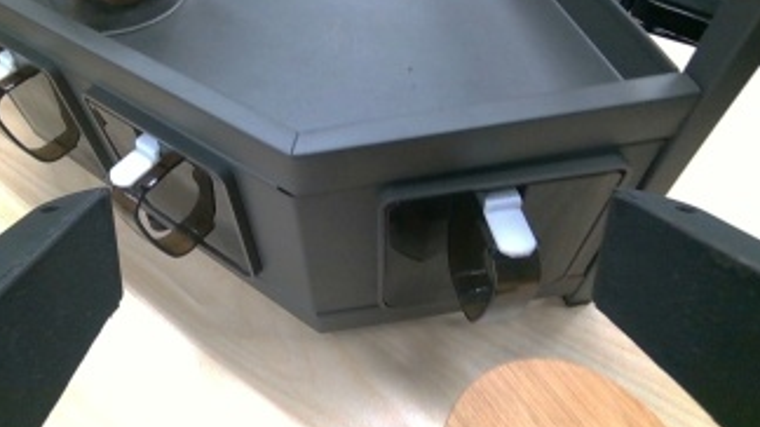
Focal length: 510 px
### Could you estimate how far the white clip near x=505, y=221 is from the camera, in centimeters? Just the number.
15.2

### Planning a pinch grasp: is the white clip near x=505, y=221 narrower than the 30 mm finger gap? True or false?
true

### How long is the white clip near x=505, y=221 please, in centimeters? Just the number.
2.1

